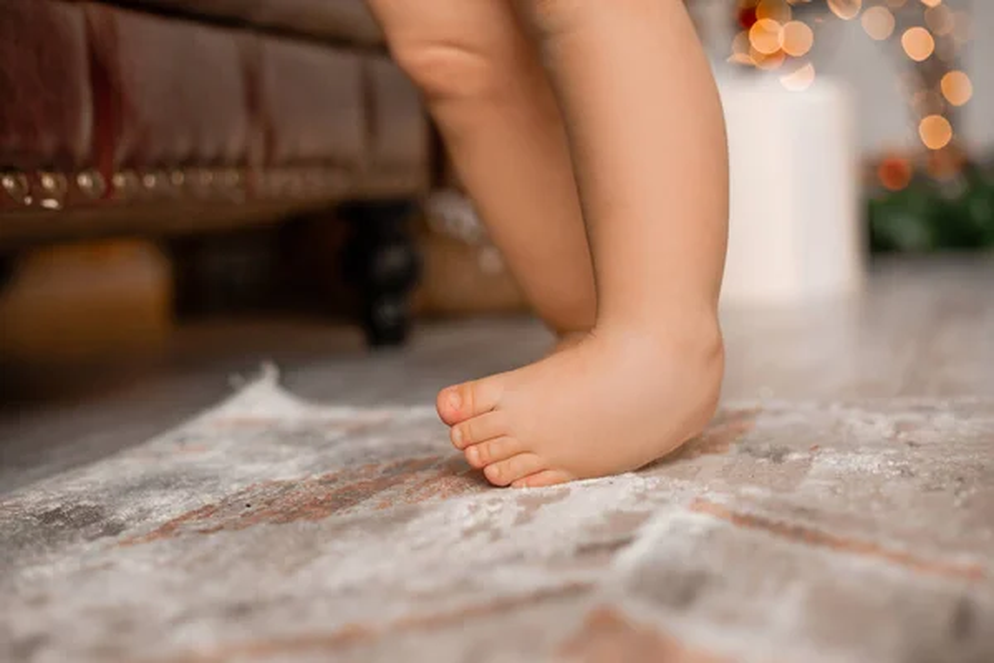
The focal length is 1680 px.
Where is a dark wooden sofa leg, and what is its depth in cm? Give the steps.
Pixel: (383, 267)
Edges: (376, 201), (388, 345)
Size in pixels = √((388 - 376)² + (345 - 201)²) = 144 px
True size ≈ 10.5 cm
Depth = focal length × true size / size in pixels = 1680 × 10.5 / 144 = 122.5 cm
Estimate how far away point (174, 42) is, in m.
0.93
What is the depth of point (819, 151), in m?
1.65
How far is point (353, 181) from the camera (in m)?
1.14
